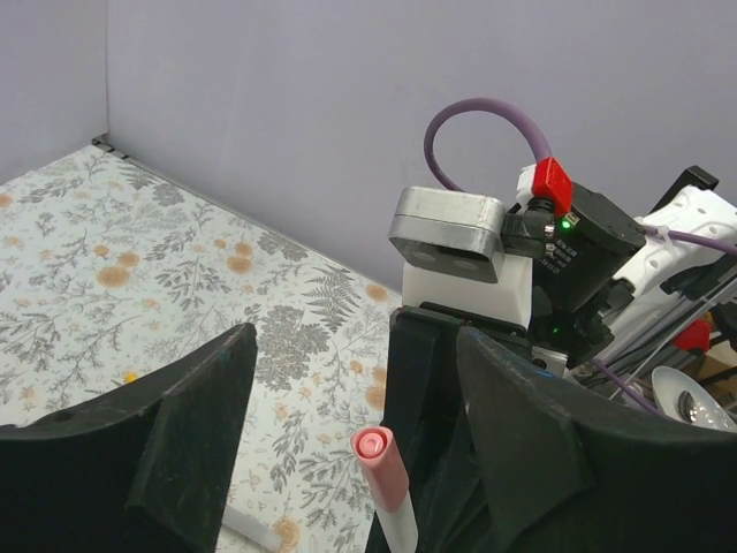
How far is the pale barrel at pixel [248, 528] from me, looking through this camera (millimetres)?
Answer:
approx. 455 millimetres
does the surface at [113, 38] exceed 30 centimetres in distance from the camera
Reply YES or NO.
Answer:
YES
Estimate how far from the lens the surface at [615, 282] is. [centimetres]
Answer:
approx. 32.6 centimetres
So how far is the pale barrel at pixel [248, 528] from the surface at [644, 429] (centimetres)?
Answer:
approx. 47.9 centimetres
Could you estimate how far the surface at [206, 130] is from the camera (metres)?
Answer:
approx. 0.794 metres
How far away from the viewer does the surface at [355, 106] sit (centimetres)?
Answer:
approx. 69.8 centimetres
